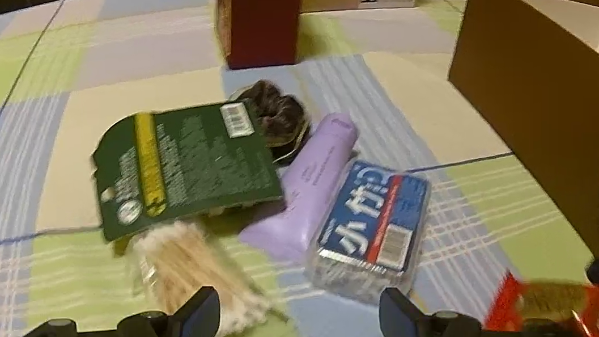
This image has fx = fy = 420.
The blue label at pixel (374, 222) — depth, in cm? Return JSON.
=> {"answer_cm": 22.9}
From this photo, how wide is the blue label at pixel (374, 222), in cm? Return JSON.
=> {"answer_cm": 5.0}
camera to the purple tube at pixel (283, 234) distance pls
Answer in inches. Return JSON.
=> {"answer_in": 9.9}
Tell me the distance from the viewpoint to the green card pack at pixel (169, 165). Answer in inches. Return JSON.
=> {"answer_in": 9.8}
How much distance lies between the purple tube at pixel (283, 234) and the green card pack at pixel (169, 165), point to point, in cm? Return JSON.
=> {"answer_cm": 8.1}
